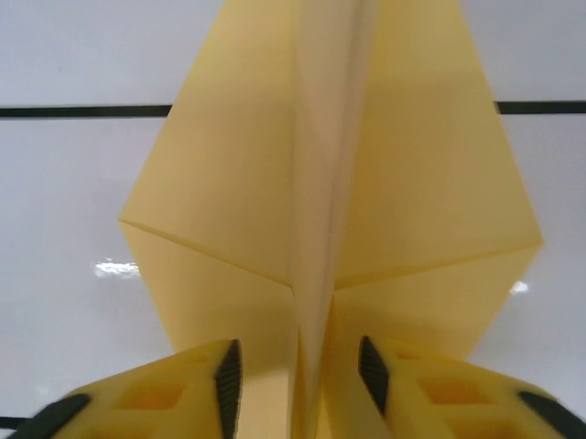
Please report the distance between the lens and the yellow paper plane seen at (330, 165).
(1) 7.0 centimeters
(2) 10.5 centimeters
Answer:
(2) 10.5 centimeters
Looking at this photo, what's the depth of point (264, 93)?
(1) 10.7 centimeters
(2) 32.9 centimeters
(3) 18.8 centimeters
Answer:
(1) 10.7 centimeters
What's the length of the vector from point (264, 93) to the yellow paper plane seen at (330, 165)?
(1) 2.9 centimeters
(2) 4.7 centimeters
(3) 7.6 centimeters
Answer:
(1) 2.9 centimeters
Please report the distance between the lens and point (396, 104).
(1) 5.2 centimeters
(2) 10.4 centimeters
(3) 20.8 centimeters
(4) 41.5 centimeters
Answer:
(2) 10.4 centimeters
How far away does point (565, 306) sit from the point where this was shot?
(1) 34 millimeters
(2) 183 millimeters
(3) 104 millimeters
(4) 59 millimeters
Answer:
(3) 104 millimeters
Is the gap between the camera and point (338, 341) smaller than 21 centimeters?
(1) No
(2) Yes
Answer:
(2) Yes
